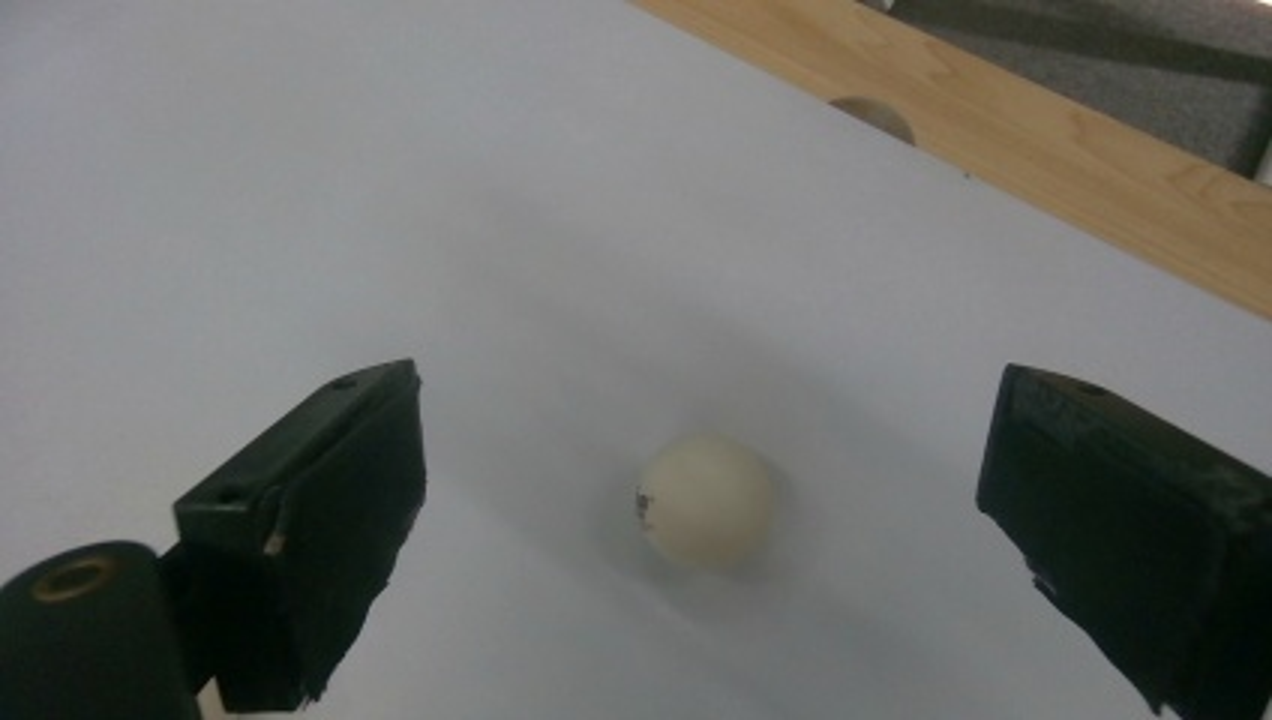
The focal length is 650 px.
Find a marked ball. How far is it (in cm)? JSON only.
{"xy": [706, 502], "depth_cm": 17.9}
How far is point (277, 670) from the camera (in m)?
0.06
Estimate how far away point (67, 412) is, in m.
0.22
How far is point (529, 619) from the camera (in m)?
0.20
